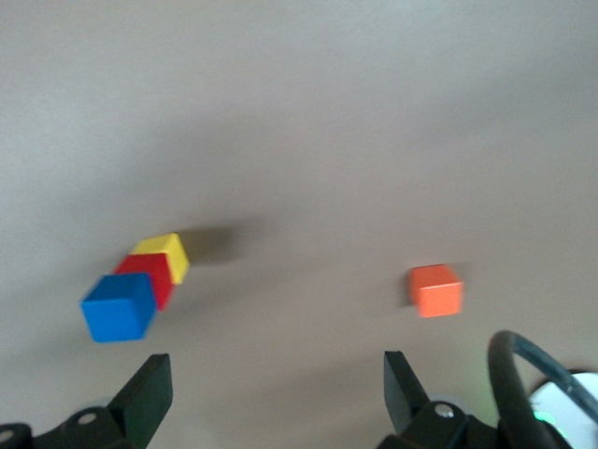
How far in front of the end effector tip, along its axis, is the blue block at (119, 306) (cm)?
18 cm
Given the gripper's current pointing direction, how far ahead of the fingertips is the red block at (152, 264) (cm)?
24 cm
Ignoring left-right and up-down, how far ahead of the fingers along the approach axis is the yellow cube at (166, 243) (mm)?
285 mm
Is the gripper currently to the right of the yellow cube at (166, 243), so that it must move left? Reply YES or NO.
YES
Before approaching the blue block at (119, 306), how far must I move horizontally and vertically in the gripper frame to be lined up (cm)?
left 16 cm / down 4 cm
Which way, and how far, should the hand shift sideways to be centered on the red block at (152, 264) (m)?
left 0.15 m
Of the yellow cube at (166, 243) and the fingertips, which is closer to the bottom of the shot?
the fingertips
